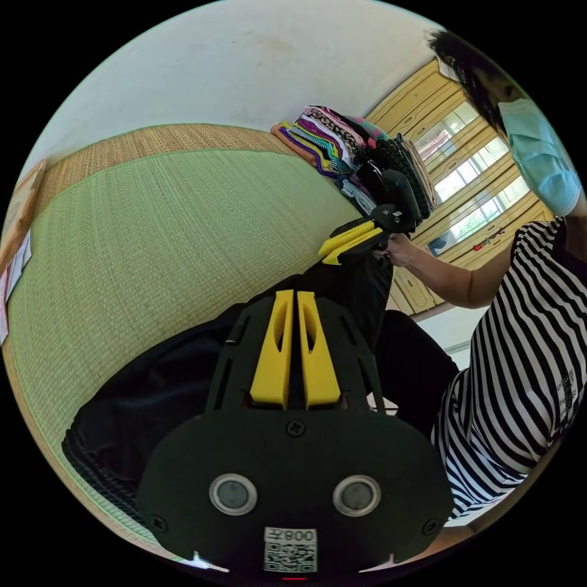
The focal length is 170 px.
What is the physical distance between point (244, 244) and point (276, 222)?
0.15 m

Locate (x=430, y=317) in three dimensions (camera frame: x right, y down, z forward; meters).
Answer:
(1.815, 0.247, 1.887)

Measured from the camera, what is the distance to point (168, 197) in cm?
32.4

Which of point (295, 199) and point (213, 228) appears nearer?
point (213, 228)

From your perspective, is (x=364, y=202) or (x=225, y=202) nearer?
(x=225, y=202)

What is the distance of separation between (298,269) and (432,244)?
205.4 centimetres

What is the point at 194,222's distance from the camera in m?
0.34

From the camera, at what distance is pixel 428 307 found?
195.9cm

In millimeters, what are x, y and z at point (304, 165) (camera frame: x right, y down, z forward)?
(52, -789, 834)

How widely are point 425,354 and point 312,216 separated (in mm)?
632

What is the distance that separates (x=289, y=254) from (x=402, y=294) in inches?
87.19

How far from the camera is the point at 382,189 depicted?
811mm

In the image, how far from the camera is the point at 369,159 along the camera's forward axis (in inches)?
30.17

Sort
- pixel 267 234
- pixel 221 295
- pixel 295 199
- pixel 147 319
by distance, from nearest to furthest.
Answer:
1. pixel 147 319
2. pixel 221 295
3. pixel 267 234
4. pixel 295 199

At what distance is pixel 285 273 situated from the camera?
17.05 inches

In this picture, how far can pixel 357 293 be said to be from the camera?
488mm

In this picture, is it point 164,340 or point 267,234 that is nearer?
point 164,340

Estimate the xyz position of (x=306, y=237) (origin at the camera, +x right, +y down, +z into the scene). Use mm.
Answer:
(36, -200, 536)

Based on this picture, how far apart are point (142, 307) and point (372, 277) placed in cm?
63.5

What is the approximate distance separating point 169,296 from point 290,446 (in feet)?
1.05

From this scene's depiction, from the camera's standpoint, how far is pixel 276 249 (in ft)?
1.47

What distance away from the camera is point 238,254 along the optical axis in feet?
1.25

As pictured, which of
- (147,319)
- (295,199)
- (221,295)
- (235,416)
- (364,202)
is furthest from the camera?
(364,202)
